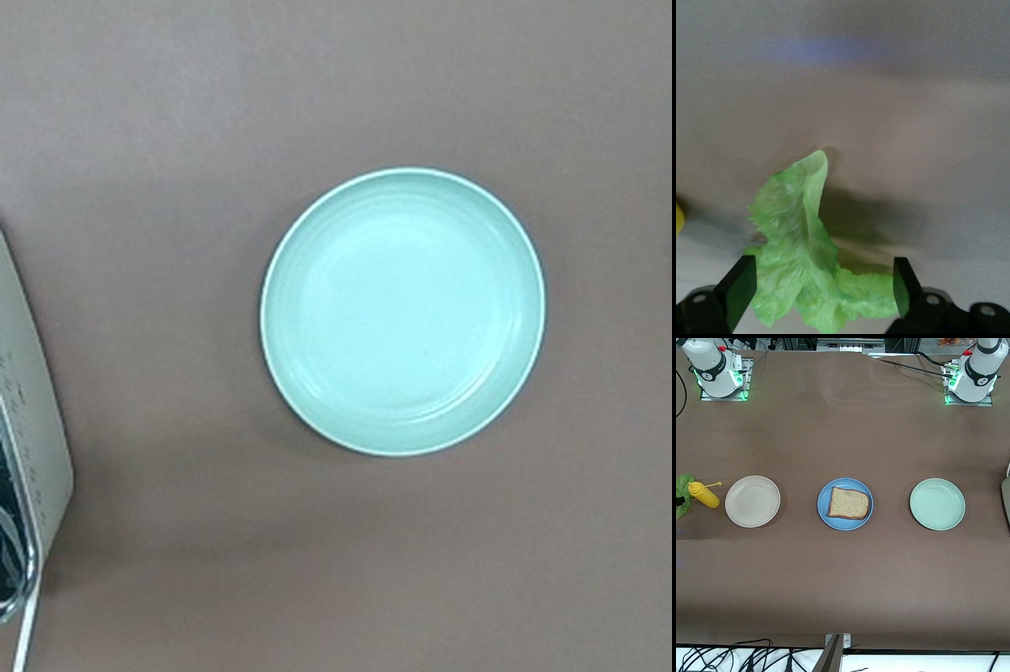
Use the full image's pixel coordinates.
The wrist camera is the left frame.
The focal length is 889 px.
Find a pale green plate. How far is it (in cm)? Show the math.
Pixel: (401, 311)
Opposite edges: (402, 168), (402, 456)
Apparent span = 456 - 168 = 288 px
Physical span ~ 20.0 cm
Depth = focal length * physical span / apparent span = 889 * 20.0 / 288 = 61.7 cm
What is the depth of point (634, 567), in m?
0.681
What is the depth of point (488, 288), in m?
0.623
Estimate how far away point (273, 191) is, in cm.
60.9
